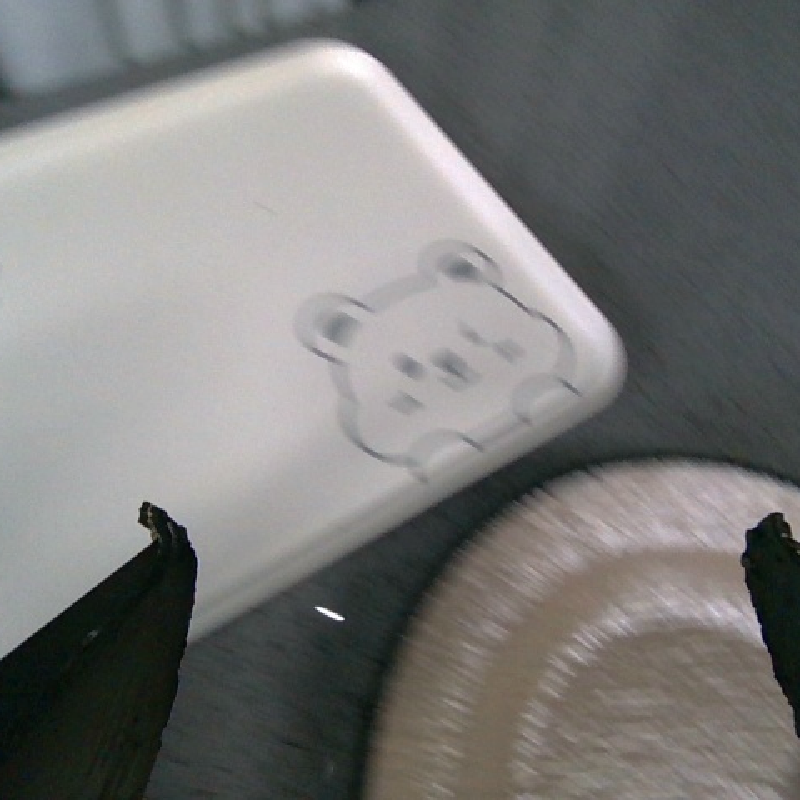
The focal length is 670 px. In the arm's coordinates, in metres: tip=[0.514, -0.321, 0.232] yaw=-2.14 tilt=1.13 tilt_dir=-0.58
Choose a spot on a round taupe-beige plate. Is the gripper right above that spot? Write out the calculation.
Round taupe-beige plate: pixel (582, 657)
Where the gripper would land: (411, 698)
Error right in the image ≈ 0.059 m
Error up in the image ≈ 0.017 m
Image right, in the arm's axes = (cos(yaw), sin(yaw)) = (cos(-2.14), sin(-2.14)) = (-0.539, -0.842)
Image up, in the arm's axes = (-sin(yaw), cos(yaw)) = (0.842, -0.539)
Move = error right × image right + error up × image up = 0.059 × (-0.539, -0.842) + 0.017 × (0.842, -0.539) = (-0.017, -0.059) m
Target = tip + move = (0.514, -0.321) + (-0.017, -0.059) = (0.497, -0.380) m
Distance to move = √((-0.017)² + (-0.059)²) = 0.061 m
Lined up (within 0.02 m)? 0.061 ≥ 0.02, so no
